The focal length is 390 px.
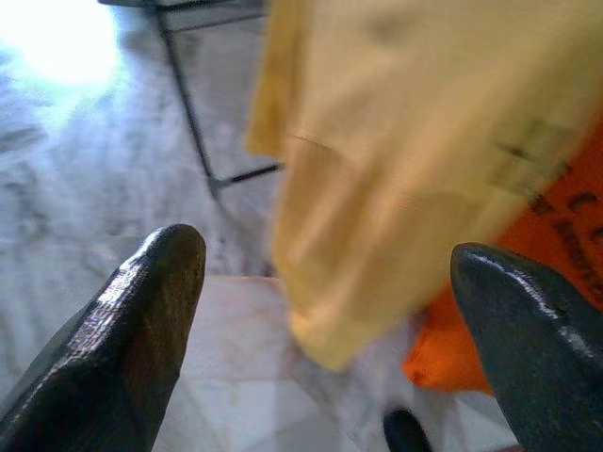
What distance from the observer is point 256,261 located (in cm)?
84.4

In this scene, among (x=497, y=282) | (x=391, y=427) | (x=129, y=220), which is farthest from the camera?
(x=129, y=220)

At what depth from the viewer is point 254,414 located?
0.686 m

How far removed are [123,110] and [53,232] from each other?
1.269 feet

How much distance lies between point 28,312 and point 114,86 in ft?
2.158

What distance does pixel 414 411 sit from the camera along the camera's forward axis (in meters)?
0.707

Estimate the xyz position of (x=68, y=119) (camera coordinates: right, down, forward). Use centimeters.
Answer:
(-63.8, -29.0, 101.3)

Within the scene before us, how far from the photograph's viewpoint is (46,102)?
104.2 cm

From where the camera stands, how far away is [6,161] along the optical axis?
933 millimetres

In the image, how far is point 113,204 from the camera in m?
0.889

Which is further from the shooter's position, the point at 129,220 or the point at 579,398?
the point at 129,220

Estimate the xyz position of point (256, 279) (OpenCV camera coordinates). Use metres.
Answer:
(-0.108, 0.112, 0.826)

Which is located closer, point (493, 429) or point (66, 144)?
point (493, 429)

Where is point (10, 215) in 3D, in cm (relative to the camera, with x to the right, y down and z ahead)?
(-67.7, -2.8, 86.6)

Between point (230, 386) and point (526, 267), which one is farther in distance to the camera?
point (230, 386)

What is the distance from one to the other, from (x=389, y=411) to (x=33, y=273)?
0.785m

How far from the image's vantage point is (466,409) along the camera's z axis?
716 mm

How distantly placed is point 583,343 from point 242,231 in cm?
83.6

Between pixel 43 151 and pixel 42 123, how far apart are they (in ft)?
0.330

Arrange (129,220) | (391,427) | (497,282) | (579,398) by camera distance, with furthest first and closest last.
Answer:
(129,220) → (391,427) → (497,282) → (579,398)

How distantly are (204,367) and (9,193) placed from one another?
0.635 m

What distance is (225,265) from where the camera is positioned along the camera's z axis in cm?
83.5

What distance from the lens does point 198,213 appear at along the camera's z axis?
2.917ft
